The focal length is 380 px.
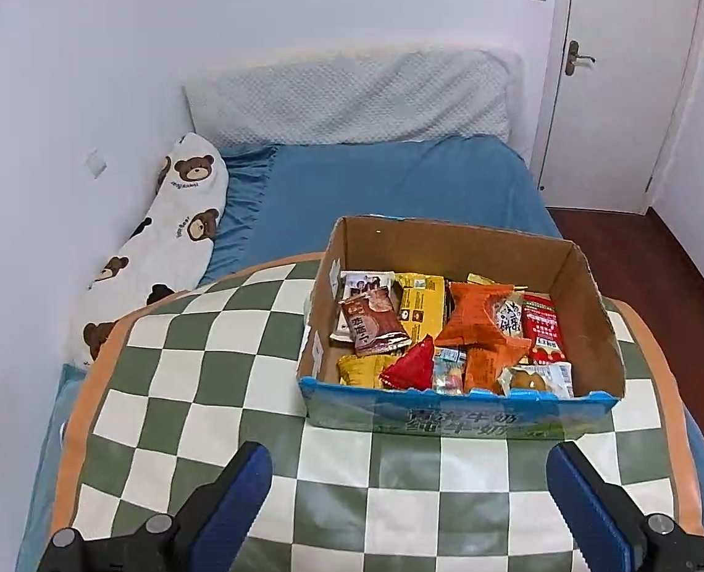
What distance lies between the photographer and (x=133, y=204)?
124.5cm

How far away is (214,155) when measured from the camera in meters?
1.47

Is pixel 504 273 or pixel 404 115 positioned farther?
pixel 404 115

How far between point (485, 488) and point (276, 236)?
1.05 metres

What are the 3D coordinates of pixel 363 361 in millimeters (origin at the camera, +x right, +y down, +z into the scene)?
(12, 83, 414)

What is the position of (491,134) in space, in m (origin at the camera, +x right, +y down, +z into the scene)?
(0.627, -0.735, 1.612)

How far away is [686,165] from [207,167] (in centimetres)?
240.1

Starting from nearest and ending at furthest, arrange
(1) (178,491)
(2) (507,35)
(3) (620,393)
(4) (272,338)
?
1. (3) (620,393)
2. (1) (178,491)
3. (4) (272,338)
4. (2) (507,35)

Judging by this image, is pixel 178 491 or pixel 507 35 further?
pixel 507 35

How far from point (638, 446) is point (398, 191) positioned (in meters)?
1.15

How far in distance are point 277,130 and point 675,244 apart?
225.9cm

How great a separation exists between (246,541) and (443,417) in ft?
0.84

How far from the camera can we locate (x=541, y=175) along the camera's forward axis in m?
1.83

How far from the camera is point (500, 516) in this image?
1.072ft

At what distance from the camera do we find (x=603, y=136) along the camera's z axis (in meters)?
1.59

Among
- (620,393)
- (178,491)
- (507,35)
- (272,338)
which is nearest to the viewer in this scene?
(620,393)

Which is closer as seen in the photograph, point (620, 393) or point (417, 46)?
point (620, 393)

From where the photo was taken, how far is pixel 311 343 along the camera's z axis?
1.252 ft

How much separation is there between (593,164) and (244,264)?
1.85 metres

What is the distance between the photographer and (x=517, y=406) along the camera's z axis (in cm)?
31.7

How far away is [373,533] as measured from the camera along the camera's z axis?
0.33m

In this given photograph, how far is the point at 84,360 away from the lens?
2.845ft

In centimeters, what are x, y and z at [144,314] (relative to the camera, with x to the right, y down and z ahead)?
(-34.3, 3.5, 55.7)
